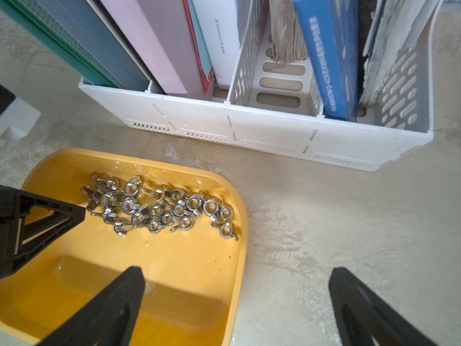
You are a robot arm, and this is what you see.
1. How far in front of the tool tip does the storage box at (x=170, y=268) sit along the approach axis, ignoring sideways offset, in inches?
Around 3.9 in forward.
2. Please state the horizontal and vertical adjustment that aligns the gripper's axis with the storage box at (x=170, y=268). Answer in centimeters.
Move the gripper 7.9 cm to the left and 11.9 cm down.
